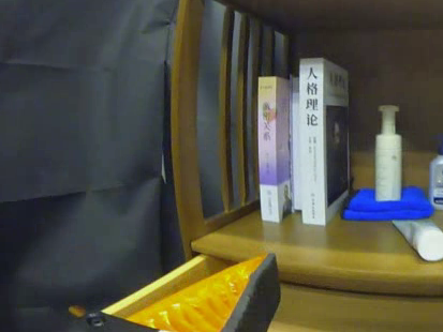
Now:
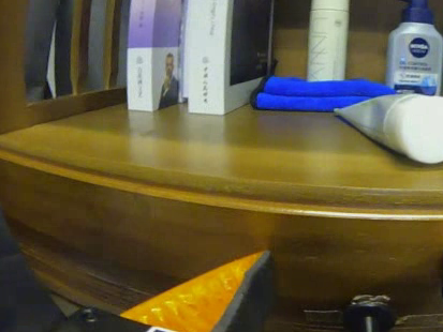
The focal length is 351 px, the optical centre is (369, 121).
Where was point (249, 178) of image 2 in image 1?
[340, 267]
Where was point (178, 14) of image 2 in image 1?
[288, 159]
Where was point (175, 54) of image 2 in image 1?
[288, 184]
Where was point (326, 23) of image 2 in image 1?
[386, 158]
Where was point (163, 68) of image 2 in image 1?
[283, 194]
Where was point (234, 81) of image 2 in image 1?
[330, 203]
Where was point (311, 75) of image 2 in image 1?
[378, 193]
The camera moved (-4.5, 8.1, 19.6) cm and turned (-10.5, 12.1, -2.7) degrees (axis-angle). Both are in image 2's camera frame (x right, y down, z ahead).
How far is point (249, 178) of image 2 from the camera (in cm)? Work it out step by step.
In image 1: (340, 267)
Lens distortion: too large to triangulate
Estimated depth: about 14.8 cm
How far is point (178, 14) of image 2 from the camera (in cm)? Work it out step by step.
In image 1: (288, 159)
Lens distortion: too large to triangulate
Estimated depth: about 28.8 cm
